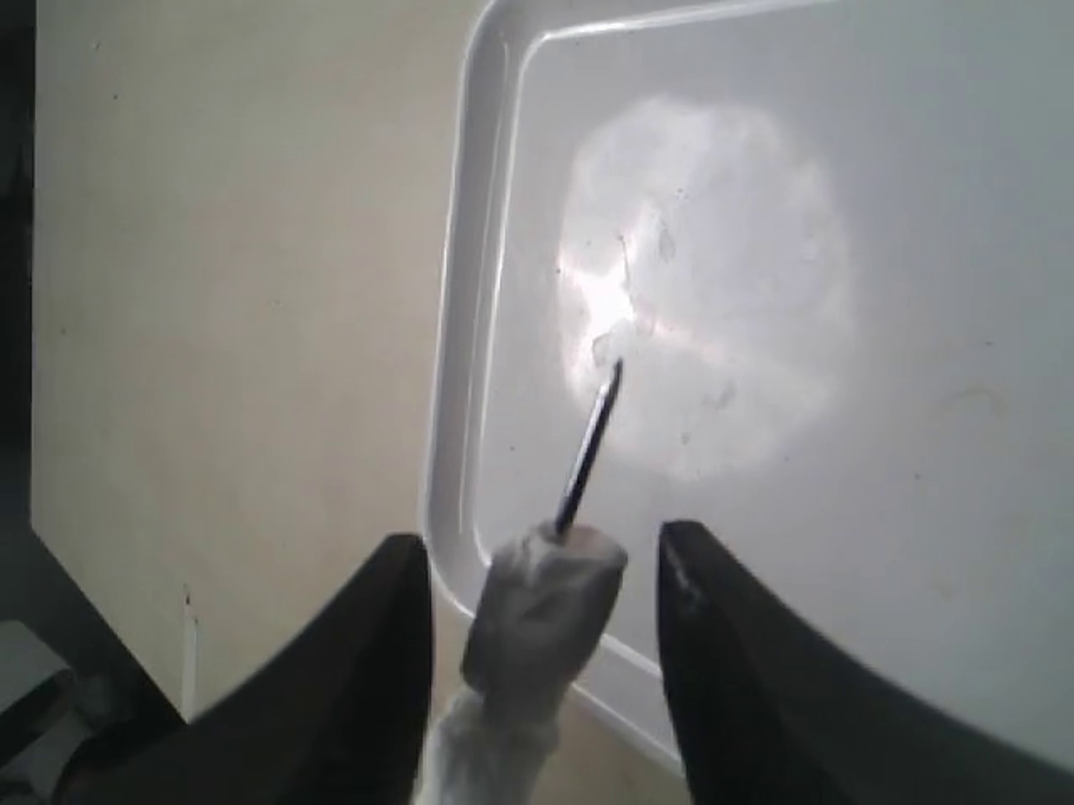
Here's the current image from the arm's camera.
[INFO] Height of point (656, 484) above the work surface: 0cm
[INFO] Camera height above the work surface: 17cm
